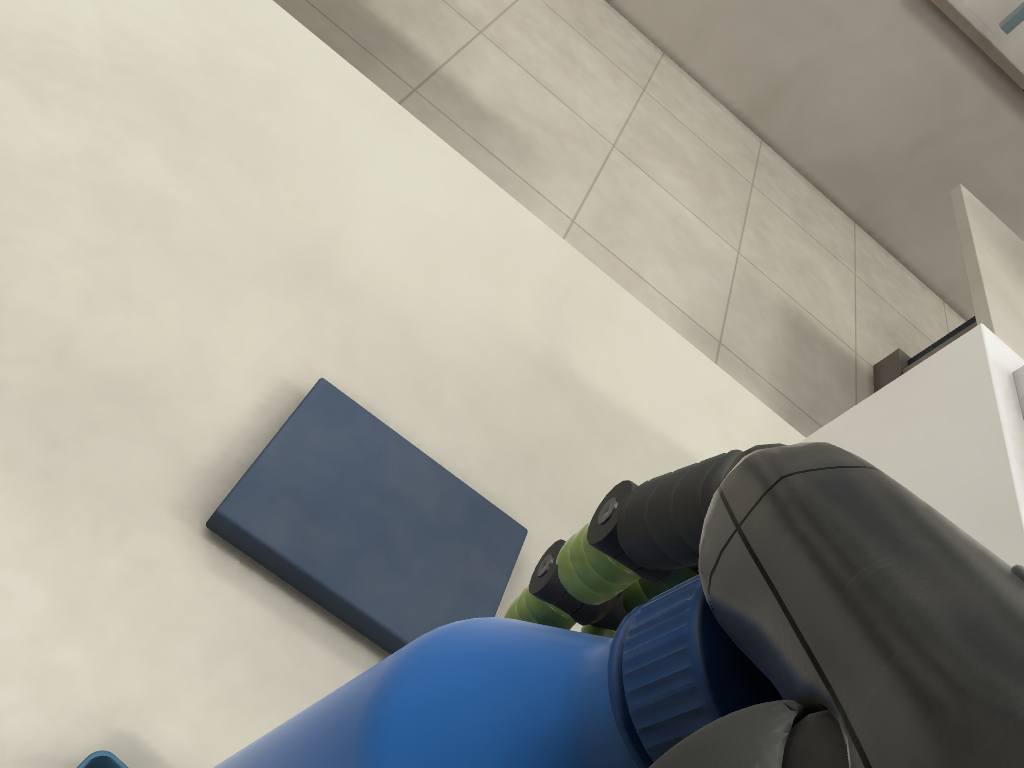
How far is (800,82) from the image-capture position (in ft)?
12.58

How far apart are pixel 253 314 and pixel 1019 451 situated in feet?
2.08

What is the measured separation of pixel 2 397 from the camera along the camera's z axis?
1.919 feet

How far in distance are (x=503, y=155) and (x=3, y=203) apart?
2064 mm

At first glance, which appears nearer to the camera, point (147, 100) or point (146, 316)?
point (146, 316)

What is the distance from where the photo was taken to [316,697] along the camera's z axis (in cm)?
59.3

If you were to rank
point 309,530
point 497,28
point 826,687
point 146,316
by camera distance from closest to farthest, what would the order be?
1. point 826,687
2. point 309,530
3. point 146,316
4. point 497,28

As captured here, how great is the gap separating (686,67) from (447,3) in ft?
4.58

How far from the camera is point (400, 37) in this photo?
266.7 centimetres

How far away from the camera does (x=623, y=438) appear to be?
94.6cm

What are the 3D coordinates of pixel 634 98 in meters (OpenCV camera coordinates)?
(0.482, -1.124, 3.445)

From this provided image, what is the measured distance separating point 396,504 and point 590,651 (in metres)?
0.55

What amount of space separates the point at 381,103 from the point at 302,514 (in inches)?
23.20

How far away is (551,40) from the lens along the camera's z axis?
3.30 m

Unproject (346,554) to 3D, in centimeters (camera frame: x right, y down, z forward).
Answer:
(-12.1, 12.4, 63.8)

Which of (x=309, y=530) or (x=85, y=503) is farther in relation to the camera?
(x=309, y=530)

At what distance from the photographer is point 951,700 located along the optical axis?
0.258 ft

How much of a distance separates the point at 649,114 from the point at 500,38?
71.1 centimetres

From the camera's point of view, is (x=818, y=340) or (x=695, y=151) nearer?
(x=818, y=340)

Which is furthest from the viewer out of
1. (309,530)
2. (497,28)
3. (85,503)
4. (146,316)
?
(497,28)

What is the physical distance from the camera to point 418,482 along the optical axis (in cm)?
71.4

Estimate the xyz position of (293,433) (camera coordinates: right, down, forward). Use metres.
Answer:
(-0.167, 0.038, 0.671)

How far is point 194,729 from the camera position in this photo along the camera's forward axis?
1.765ft
